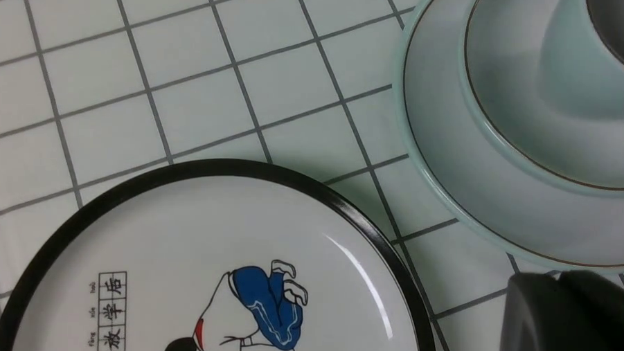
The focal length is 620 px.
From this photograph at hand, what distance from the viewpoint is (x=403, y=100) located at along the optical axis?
1.011 feet

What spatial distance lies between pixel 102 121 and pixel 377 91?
0.471 feet

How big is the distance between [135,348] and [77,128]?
0.115 metres

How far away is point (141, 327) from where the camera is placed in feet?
0.934

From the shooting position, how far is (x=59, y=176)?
31.1cm

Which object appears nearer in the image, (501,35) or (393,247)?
(393,247)

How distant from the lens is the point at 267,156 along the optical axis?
318 mm

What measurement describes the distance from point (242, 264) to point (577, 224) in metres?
0.160

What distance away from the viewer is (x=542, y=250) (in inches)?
11.48

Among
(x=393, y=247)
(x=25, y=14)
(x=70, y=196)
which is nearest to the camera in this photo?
(x=393, y=247)

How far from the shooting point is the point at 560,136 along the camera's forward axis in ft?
1.014

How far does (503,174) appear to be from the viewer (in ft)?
0.989

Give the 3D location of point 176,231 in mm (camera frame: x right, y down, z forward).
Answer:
(-64, 26, 296)

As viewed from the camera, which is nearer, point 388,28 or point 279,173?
point 279,173

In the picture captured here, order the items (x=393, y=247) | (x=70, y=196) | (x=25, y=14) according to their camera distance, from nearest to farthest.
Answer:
1. (x=393, y=247)
2. (x=70, y=196)
3. (x=25, y=14)

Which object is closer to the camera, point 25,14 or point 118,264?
point 118,264

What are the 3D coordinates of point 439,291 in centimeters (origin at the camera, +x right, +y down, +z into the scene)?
(6.1, 5.6, 30.0)

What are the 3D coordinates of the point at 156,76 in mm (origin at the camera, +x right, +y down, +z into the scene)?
(-82, -52, 329)

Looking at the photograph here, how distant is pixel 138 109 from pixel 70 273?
90 mm

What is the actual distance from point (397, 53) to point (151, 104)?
0.425 ft

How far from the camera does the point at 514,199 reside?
300 millimetres

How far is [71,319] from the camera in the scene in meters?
0.283
